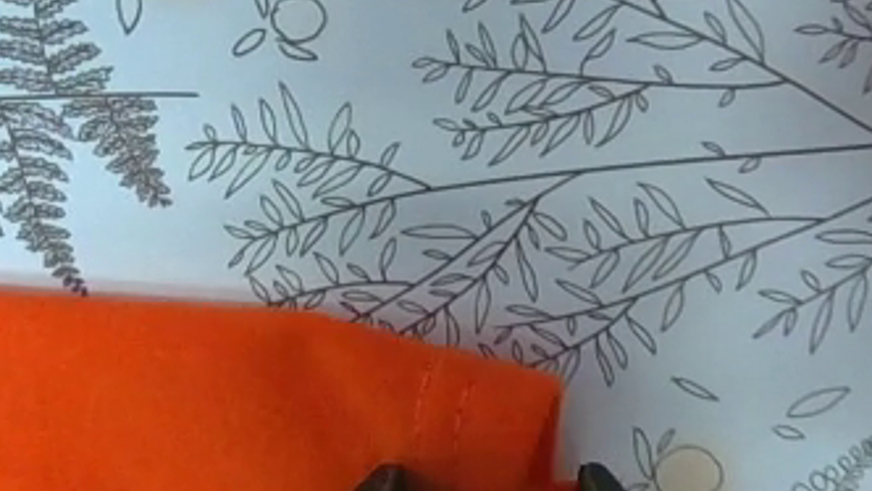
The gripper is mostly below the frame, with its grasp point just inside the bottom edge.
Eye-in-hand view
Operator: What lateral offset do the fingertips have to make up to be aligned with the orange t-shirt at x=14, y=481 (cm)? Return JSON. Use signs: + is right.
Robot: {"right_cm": -7.3}
